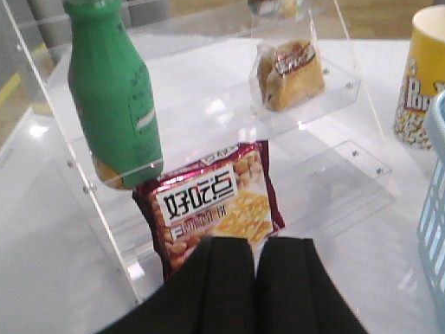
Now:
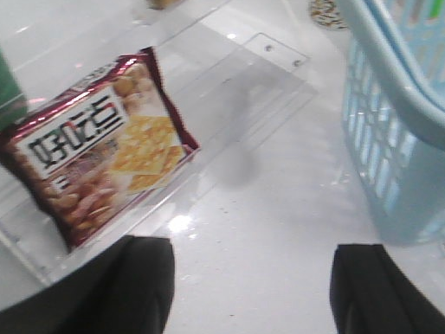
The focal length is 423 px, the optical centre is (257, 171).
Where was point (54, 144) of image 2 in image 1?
[182, 201]
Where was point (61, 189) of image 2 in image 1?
[177, 237]
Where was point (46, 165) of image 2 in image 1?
[171, 216]
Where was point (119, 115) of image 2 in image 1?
[232, 188]
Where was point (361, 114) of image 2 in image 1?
[439, 229]
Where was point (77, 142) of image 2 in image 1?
[197, 203]
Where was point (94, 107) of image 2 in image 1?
[216, 179]
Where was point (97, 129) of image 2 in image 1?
[214, 195]
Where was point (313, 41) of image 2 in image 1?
[396, 155]
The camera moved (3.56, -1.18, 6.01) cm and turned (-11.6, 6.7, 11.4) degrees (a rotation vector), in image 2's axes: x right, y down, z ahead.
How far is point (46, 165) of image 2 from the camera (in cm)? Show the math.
Match in image 1: (171, 216)
Lens distortion: small
Corrected for the turn = (171, 216) rotated by (11.6, -6.7, -11.4) degrees = (121, 152)
Parallax in x = 121 − 46 = 75 px
Pixels from centre = 121 − 257 = -136 px
Depth = (focal length × move right − pixels from centre × move ahead) ÷ parallax = (423 × 3.56 − (-136) × 6.01) ÷ 75 = (1505.88 − (-817.36)) ÷ 75 = 2323.24 ÷ 75 = 31.0 cm
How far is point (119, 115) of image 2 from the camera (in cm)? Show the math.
Match in image 1: (232, 188)
Lens distortion: small
Corrected for the turn = (232, 188) rotated by (11.6, -6.7, -11.4) degrees = (177, 112)
Parallax in x = 177 − 119 = 58 px
Pixels from centre = 177 − 257 = -80 px
Depth = (focal length × move right − pixels from centre × move ahead) ÷ parallax = (423 × 3.56 − (-80) × 6.01) ÷ 58 = (1505.88 − (-480.8)) ÷ 58 = 1986.68 ÷ 58 = 34.3 cm
